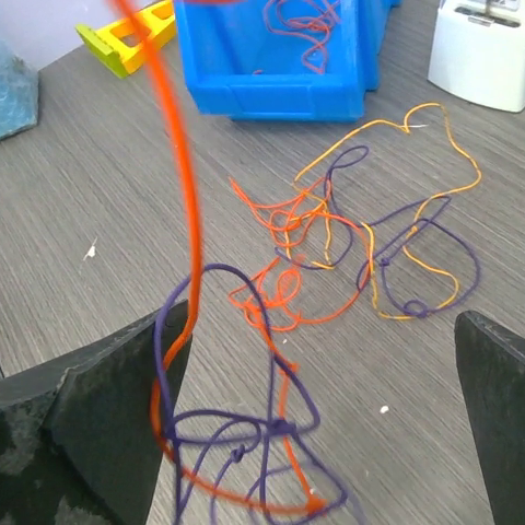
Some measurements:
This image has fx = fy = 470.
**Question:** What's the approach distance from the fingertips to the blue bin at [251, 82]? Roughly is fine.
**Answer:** 28 centimeters

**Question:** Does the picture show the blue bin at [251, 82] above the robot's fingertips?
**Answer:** yes

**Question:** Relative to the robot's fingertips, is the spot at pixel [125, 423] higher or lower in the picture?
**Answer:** lower

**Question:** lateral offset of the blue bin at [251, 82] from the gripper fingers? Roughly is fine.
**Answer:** left: 6 centimeters

